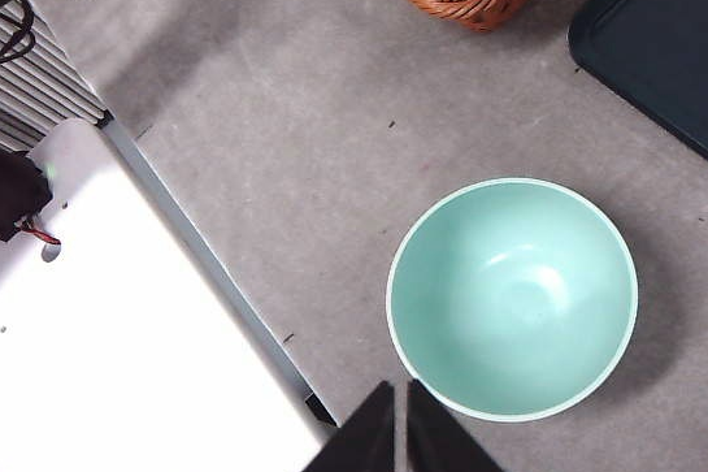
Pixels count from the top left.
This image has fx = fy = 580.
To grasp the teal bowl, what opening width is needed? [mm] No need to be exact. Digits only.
116
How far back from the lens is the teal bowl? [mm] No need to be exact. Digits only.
328
